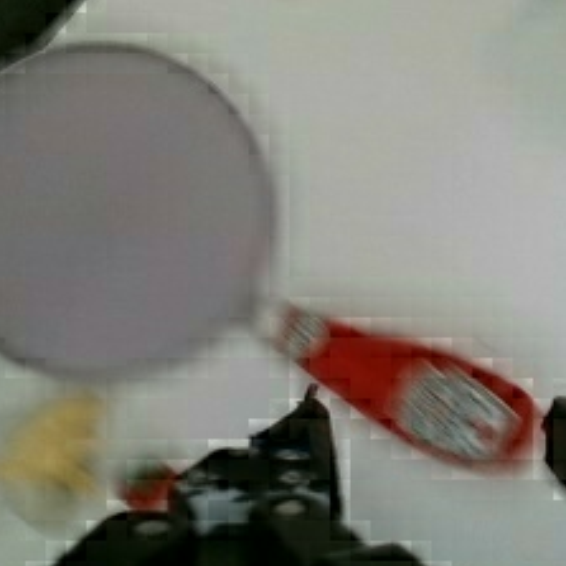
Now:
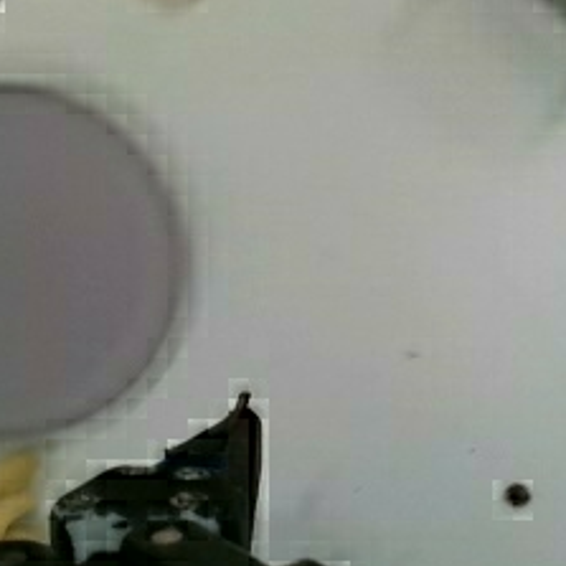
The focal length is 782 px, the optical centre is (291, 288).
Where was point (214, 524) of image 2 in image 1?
on the gripper
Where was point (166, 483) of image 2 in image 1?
on the gripper
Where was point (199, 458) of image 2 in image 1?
on the gripper
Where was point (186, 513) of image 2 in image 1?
on the gripper
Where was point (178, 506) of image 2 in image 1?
on the gripper
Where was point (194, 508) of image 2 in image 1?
on the gripper
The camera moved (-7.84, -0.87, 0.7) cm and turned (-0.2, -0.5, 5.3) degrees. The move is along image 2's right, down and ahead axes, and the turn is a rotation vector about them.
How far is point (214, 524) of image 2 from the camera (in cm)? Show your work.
In image 1: it moves with the camera, so can't triangulate
Depth by eye ≈ 10.9 cm
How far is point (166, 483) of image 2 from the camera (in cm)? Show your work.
In image 1: it moves with the camera, so can't triangulate
Depth by eye ≈ 11.8 cm
